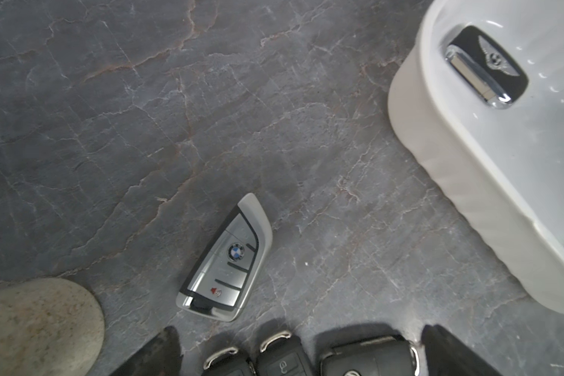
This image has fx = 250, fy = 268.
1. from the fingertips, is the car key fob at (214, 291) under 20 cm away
yep
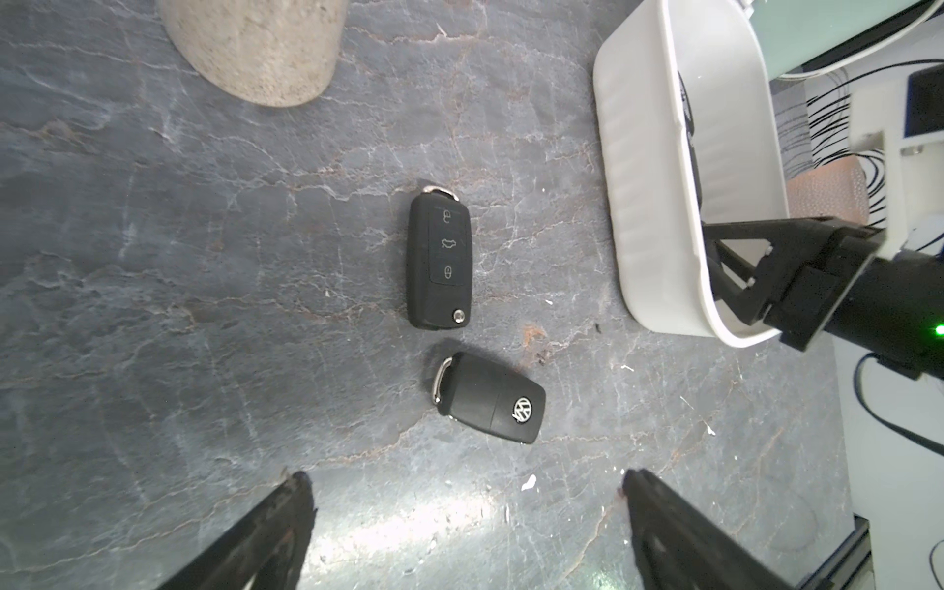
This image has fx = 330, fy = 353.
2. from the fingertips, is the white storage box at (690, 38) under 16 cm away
nope
